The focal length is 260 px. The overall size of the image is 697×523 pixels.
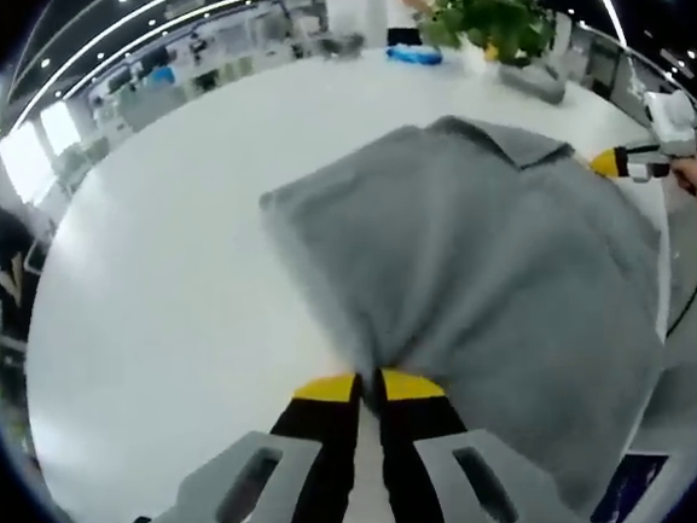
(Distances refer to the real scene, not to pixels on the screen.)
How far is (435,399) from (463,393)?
40mm

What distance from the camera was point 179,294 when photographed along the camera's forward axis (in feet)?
0.57

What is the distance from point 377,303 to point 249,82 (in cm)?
88.5

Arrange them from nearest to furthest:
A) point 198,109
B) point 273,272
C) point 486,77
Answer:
point 273,272 < point 486,77 < point 198,109

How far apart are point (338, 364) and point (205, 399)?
0.292 ft

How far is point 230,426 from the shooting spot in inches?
4.48

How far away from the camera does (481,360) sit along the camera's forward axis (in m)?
0.11

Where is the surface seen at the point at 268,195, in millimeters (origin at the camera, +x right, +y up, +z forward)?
(-74, 61, 223)

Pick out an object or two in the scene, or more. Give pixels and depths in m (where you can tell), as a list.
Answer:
- cable (691,301)
- white table (172,260): 0.199 m
- grey towel (486,260): 0.138 m

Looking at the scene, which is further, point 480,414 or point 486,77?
point 486,77

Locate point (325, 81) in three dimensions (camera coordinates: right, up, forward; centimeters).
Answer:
(-5.9, 41.8, 49.0)

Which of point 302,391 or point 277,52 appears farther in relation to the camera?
point 277,52

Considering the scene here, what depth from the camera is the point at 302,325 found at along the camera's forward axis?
148 mm

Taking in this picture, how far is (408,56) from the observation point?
556mm

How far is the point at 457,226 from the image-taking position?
152 mm

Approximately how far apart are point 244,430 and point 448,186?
20.5 cm

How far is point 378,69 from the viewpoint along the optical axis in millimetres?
534

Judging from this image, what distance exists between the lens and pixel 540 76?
0.36 metres
